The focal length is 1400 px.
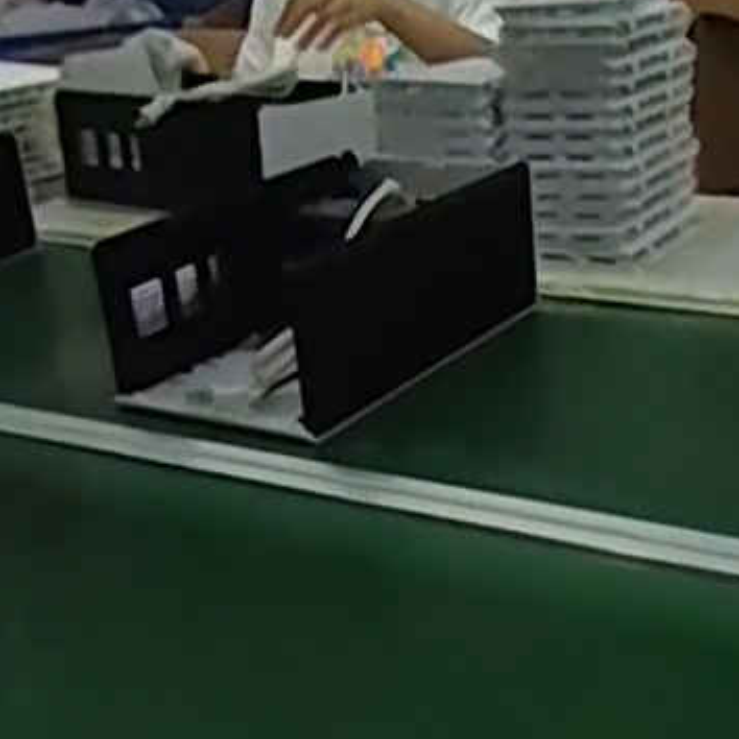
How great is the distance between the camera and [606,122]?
1309 millimetres

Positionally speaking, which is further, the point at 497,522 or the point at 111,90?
the point at 111,90

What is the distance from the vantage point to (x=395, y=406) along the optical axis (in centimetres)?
112.5

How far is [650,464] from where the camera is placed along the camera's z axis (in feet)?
4.423

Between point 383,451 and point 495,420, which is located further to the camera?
point 495,420

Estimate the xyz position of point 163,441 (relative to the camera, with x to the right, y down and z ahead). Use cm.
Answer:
(-15.2, 5.4, 106.6)

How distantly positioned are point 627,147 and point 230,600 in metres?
0.589

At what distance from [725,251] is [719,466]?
21.3 cm

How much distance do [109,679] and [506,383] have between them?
43.2 cm

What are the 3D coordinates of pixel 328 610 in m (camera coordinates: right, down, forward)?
(-0.030, 0.177, 1.031)

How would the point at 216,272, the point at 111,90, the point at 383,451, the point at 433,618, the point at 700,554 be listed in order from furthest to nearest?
the point at 111,90 > the point at 216,272 > the point at 383,451 > the point at 433,618 > the point at 700,554

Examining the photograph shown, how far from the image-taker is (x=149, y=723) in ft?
3.393

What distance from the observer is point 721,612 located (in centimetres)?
84.0

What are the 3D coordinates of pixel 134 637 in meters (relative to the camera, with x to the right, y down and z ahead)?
(-0.169, 0.194, 1.024)

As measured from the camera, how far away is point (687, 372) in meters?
1.330

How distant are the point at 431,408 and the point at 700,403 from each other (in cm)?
32.5

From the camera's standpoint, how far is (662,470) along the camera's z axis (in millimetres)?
1352

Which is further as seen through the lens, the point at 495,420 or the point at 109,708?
the point at 495,420

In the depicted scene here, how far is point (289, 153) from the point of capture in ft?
5.193

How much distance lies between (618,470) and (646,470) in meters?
0.030

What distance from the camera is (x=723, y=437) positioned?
1361mm

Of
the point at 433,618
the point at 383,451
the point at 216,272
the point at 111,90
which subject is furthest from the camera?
the point at 111,90

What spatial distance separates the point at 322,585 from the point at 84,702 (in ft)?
0.619
